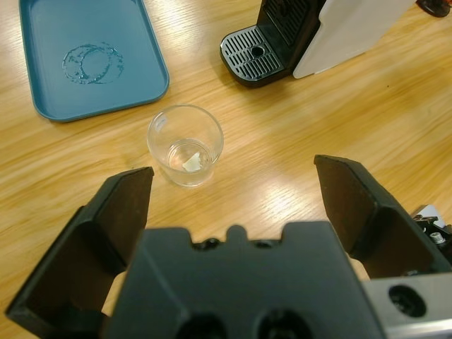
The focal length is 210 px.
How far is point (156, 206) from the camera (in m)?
0.262
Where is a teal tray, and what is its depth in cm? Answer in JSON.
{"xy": [92, 57], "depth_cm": 28.7}
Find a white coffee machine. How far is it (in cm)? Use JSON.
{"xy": [331, 32], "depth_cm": 25.4}
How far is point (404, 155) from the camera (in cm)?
34.1
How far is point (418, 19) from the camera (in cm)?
42.4
